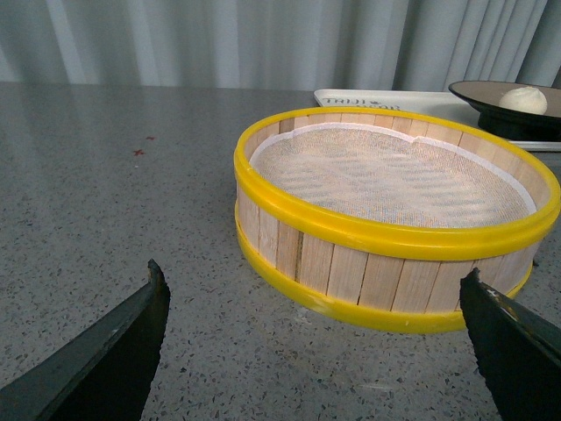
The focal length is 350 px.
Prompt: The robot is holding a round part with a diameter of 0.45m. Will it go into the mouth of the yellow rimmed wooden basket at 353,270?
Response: no

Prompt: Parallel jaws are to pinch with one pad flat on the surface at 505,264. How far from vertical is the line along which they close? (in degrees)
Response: 89

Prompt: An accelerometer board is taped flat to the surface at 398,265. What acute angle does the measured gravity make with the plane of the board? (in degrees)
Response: 1

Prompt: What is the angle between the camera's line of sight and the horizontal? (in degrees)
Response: 31

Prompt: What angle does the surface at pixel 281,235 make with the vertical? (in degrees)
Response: 2

